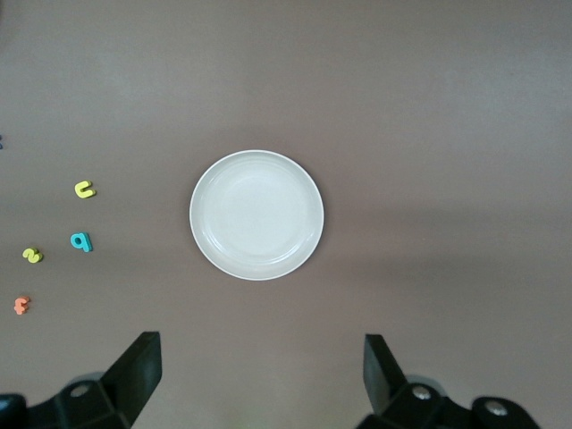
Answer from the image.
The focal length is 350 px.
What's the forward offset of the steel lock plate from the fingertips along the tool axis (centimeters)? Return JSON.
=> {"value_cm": null}
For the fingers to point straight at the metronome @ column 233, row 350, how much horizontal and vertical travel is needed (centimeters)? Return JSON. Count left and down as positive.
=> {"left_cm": null, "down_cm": null}
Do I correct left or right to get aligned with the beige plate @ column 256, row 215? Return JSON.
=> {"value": "left"}
